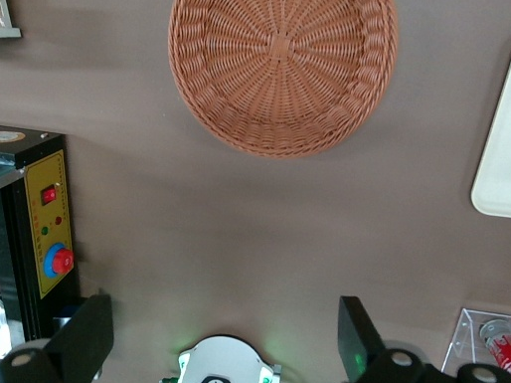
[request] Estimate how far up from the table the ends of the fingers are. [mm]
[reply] 442 mm.
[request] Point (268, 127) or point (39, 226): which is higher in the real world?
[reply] Point (39, 226).
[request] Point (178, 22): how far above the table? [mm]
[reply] 46 mm.
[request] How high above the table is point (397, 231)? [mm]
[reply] 0 mm.
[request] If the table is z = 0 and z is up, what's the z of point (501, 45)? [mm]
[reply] 0 mm.
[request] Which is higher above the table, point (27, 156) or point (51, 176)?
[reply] Point (27, 156).
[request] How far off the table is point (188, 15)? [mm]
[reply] 32 mm.
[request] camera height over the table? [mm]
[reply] 573 mm.
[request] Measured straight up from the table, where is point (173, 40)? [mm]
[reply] 49 mm.
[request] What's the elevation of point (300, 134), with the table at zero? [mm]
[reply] 26 mm.
